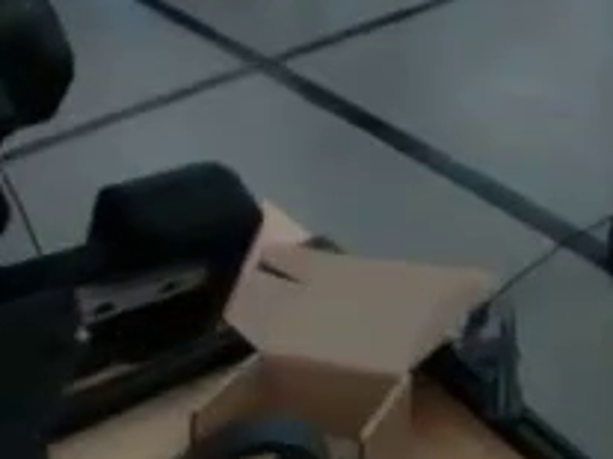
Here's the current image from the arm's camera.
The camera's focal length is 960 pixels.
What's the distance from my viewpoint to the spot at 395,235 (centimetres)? 215.3 cm
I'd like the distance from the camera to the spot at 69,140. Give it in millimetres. 2740 mm
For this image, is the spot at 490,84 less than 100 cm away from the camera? no
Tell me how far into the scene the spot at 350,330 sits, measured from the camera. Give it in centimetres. 65.2 cm
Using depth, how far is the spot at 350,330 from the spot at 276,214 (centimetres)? 24.2 cm
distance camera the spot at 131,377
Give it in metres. 0.684 m
